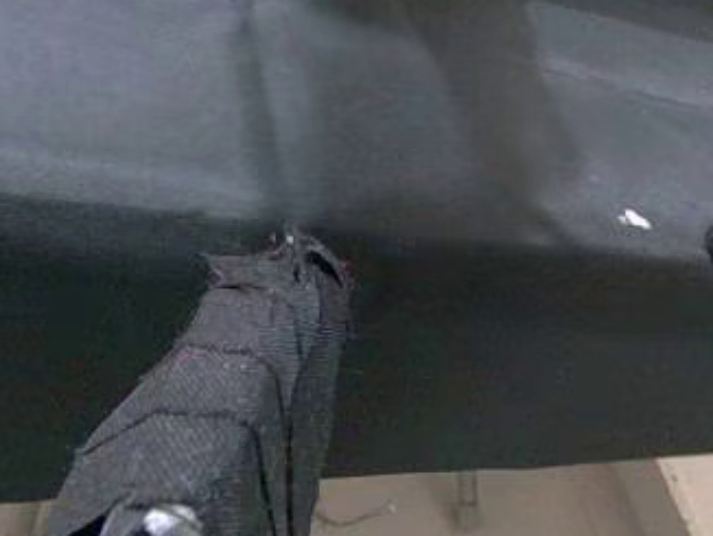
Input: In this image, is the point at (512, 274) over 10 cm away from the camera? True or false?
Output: true
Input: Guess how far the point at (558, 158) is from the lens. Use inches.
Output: It's roughly 9.6 in from the lens.
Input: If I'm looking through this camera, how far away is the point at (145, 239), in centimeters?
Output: Somewhere near 18.2 cm.
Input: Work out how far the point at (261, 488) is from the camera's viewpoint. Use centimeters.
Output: Approximately 7.4 cm.
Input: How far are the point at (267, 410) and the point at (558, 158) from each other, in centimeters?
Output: approx 18.6 cm
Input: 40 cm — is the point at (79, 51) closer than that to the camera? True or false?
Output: true
